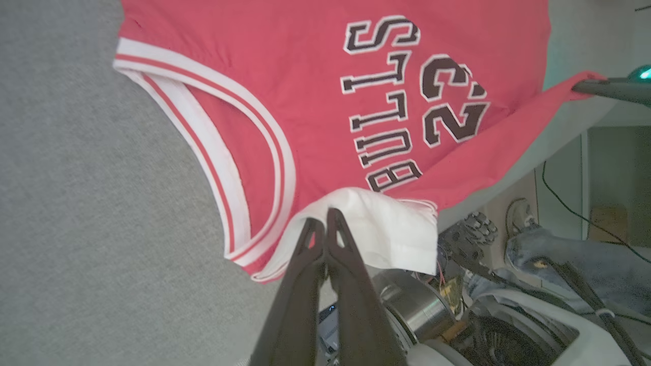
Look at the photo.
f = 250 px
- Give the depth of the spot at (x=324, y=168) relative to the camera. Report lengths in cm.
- Depth: 21.0 cm.
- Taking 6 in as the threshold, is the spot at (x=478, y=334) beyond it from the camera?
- yes
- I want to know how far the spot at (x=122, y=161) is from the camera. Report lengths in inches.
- Estimated at 6.4 in.
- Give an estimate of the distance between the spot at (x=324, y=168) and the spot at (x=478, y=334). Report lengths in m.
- I get 0.340 m.
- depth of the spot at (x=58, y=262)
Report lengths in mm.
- Maybe 161 mm.
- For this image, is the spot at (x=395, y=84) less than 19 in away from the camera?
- yes
